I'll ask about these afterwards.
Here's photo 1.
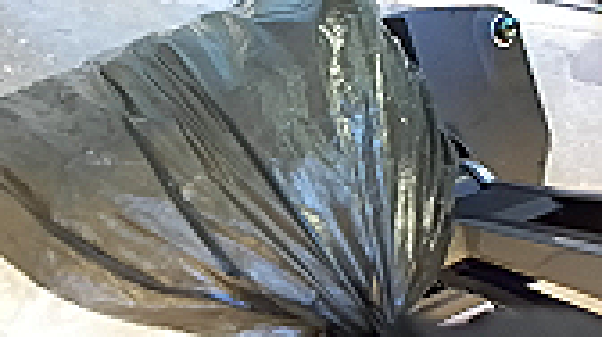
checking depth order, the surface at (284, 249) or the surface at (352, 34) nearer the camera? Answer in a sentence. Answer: Measured from the camera, the closer of the surface at (284, 249) and the surface at (352, 34) is the surface at (284, 249).
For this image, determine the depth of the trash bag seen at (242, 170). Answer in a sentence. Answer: The distance from the camera to the trash bag seen at (242, 170) is 0.140 metres.
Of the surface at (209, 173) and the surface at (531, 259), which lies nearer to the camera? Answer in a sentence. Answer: From the camera's viewpoint, the closer of the surface at (209, 173) and the surface at (531, 259) is the surface at (209, 173).
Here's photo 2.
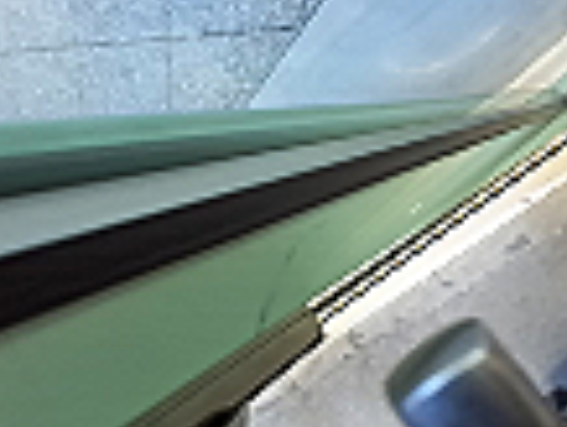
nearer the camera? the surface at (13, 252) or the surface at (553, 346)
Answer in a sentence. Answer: Between the surface at (13, 252) and the surface at (553, 346), the one closer to the camera is the surface at (13, 252).
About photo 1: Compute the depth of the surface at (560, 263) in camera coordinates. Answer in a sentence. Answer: The range from the camera to the surface at (560, 263) is 0.205 metres.
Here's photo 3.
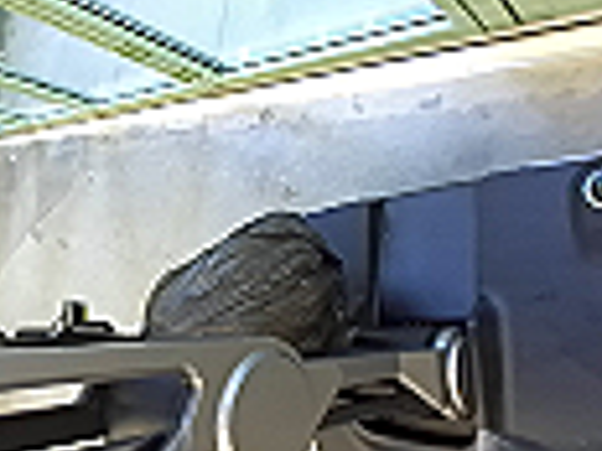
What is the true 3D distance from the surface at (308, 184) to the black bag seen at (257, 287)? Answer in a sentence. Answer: The direct distance between the surface at (308, 184) and the black bag seen at (257, 287) works out to 0.786 metres.
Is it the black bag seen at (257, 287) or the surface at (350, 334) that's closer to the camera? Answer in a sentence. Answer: In the comparison between the black bag seen at (257, 287) and the surface at (350, 334), the closer to the camera is the black bag seen at (257, 287).
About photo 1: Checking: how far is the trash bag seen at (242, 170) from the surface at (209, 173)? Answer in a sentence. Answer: The segment joining the trash bag seen at (242, 170) and the surface at (209, 173) has a length of 0.016 metres.
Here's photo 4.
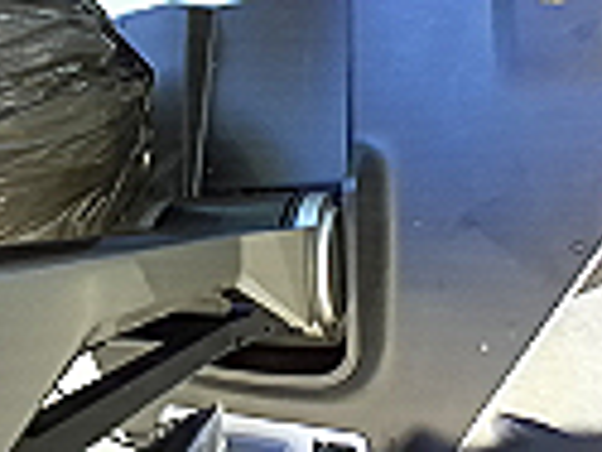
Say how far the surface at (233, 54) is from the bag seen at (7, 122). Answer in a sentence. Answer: The real-world distance between the surface at (233, 54) and the bag seen at (7, 122) is approximately 0.279 metres.
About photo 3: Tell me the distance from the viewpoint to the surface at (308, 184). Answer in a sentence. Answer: The surface at (308, 184) has a depth from the camera of 1.289 metres.
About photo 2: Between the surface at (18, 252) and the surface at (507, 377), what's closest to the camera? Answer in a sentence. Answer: Of the surface at (507, 377) and the surface at (18, 252), the one nearer the lens is the surface at (18, 252).
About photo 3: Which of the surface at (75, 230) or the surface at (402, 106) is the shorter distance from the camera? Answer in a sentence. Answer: Comparing the surface at (75, 230) and the surface at (402, 106), the smaller distance from the camera belongs to the surface at (402, 106).
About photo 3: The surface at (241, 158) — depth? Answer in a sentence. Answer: The distance from the camera to the surface at (241, 158) is 1.489 metres.
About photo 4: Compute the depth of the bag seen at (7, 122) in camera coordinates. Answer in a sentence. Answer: The bag seen at (7, 122) sits 0.269 metres from the camera.
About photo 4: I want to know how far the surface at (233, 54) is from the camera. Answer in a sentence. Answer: The depth of the surface at (233, 54) is 0.492 metres.
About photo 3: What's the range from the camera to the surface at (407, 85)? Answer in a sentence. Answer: Measured from the camera, the surface at (407, 85) is 1.120 metres away.
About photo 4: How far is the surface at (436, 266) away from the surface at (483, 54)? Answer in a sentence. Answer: A straight line from the surface at (436, 266) to the surface at (483, 54) would be 0.187 metres long.
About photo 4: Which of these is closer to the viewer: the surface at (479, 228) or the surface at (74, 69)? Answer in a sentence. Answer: Of the surface at (74, 69) and the surface at (479, 228), the one nearer the lens is the surface at (74, 69).
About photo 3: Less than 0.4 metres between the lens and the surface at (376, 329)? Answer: No
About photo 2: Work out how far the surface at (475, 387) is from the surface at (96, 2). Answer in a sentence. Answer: distance from the surface at (475, 387) to the surface at (96, 2) is roughly 1.388 metres
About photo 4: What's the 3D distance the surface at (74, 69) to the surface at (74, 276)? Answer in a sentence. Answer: The 3D distance between the surface at (74, 69) and the surface at (74, 276) comes to 0.205 metres.
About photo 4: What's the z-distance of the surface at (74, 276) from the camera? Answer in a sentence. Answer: From where the picture was taken, the surface at (74, 276) is about 0.156 metres away.
